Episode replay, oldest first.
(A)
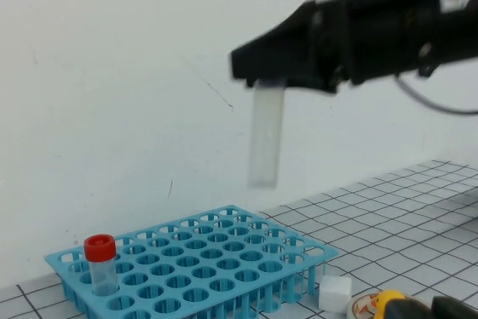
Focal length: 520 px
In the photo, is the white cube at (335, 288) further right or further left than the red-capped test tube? Right.
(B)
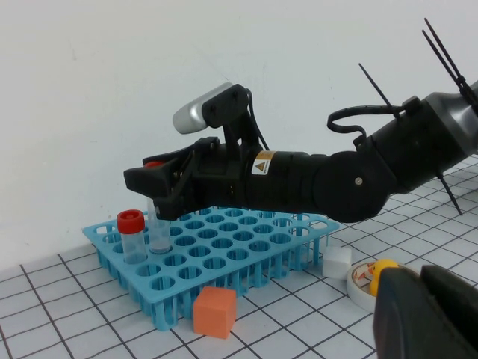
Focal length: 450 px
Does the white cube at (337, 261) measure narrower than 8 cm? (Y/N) Y.
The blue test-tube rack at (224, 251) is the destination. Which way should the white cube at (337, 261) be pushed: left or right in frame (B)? Left.
